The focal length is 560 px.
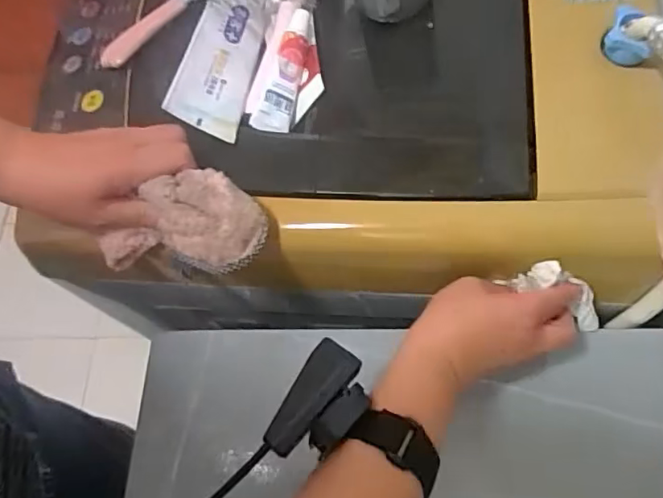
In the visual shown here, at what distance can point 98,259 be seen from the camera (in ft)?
1.62

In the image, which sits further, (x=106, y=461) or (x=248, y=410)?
(x=106, y=461)

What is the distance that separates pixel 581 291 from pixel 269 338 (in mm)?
256

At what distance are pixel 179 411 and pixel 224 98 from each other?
25.9 cm

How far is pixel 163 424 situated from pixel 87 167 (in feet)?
0.70

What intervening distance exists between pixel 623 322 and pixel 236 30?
0.42 m

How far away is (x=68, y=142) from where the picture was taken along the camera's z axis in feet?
1.32

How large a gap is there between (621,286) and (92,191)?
1.344 ft

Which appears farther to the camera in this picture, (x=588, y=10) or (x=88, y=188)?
(x=588, y=10)

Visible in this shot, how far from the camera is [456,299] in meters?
0.37

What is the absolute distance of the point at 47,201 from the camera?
0.39 metres

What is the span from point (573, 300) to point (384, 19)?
10.80 inches

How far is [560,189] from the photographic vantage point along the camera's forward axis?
39.0 centimetres

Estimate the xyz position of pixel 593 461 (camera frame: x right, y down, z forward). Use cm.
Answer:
(20.3, 16.4, 42.1)

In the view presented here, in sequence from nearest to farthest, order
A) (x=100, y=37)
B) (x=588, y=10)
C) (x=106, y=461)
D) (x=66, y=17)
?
(x=588, y=10), (x=100, y=37), (x=106, y=461), (x=66, y=17)

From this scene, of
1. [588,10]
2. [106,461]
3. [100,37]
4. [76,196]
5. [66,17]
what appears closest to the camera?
[76,196]

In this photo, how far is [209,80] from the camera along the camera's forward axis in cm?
45.7

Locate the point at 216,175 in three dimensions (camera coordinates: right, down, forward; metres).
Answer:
(-0.082, -0.053, 0.402)

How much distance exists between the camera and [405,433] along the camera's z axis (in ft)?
1.02

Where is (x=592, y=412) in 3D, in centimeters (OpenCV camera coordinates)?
(20.3, 12.7, 42.1)

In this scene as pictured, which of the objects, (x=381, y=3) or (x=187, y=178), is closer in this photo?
(x=187, y=178)

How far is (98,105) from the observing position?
50.5 cm

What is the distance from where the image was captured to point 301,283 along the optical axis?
1.568 feet
